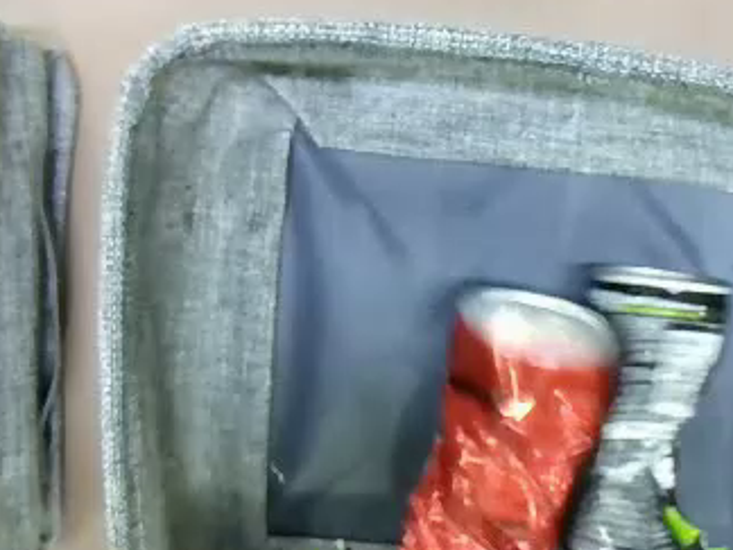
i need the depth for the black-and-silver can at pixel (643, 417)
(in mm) 265 mm.
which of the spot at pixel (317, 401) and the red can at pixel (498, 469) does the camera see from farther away The spot at pixel (317, 401).
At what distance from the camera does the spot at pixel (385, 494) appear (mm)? 321 mm.
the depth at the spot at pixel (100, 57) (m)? 0.322 m.
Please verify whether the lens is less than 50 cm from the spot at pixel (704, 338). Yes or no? Yes.
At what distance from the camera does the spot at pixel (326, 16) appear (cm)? 31.1 cm.
